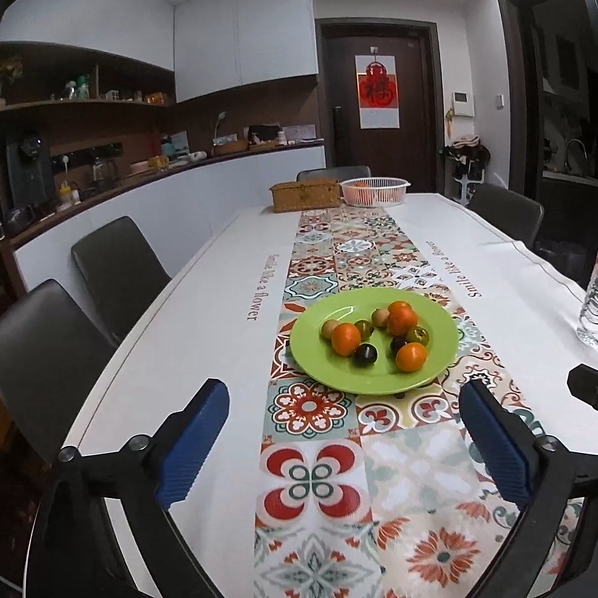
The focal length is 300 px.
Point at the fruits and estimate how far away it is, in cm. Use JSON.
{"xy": [364, 328], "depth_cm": 37.3}
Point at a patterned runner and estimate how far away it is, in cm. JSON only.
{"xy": [318, 478], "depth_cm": 22.8}
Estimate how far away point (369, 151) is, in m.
2.218
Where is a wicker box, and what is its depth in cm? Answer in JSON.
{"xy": [305, 195], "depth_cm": 102.2}
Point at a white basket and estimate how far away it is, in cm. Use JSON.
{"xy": [375, 191], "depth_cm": 98.7}
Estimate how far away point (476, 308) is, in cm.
43.7
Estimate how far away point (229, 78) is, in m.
1.433
